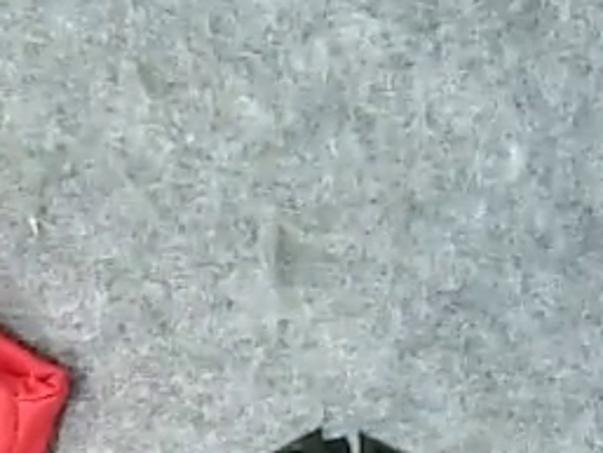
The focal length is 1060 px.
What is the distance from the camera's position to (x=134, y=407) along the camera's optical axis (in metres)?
0.248

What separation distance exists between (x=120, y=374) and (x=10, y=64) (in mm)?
71

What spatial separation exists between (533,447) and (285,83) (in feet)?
0.316

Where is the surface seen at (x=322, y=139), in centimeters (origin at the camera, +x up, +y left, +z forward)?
(1.8, -0.5, 22.8)

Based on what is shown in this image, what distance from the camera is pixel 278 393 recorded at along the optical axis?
0.789ft

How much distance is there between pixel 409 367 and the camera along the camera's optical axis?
0.766ft

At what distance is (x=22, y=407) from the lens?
0.240 m

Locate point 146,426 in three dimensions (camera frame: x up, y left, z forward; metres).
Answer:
(-0.046, 0.036, 0.248)

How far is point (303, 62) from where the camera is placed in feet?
0.742

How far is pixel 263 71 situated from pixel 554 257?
2.86 inches

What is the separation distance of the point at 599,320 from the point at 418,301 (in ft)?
0.129

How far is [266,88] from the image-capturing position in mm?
229

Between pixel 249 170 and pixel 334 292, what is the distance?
0.105 feet

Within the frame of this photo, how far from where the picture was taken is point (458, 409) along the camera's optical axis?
0.765 ft

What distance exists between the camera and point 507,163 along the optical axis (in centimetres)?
22.2

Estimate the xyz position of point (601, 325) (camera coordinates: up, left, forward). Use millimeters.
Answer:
(-21, -65, 224)

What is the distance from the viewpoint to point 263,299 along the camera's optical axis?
0.777 feet

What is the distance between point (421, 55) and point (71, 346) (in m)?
0.102
